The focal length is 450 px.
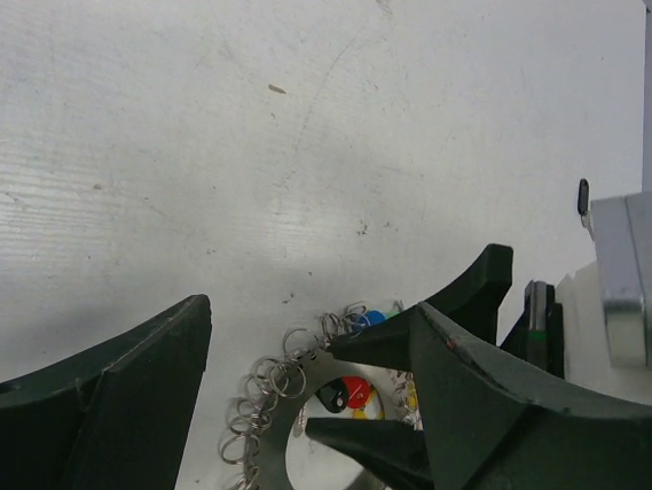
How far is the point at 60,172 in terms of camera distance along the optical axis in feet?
0.672

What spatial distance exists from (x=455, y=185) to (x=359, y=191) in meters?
0.119

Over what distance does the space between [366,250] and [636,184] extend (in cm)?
61.6

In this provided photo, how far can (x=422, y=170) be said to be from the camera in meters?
0.372

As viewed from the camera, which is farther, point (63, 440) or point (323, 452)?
point (323, 452)

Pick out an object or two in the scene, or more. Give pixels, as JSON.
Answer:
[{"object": "ring", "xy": [327, 325]}]

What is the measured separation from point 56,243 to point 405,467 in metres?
0.189

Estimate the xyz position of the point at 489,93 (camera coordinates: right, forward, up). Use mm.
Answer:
(159, 439, 146)

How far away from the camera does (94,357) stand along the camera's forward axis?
9.1 centimetres

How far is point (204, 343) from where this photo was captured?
0.143 meters

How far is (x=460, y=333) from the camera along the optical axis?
4.34 inches

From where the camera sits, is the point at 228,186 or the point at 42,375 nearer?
the point at 42,375

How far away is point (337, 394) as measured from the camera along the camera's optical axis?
304 millimetres

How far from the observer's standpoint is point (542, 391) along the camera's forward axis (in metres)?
0.074

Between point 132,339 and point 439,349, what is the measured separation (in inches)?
2.84

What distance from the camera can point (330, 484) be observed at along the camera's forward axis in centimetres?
30.5

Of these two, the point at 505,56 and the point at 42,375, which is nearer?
the point at 42,375

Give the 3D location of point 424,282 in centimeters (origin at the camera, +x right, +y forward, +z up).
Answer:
(8.1, 37.2, -3.1)
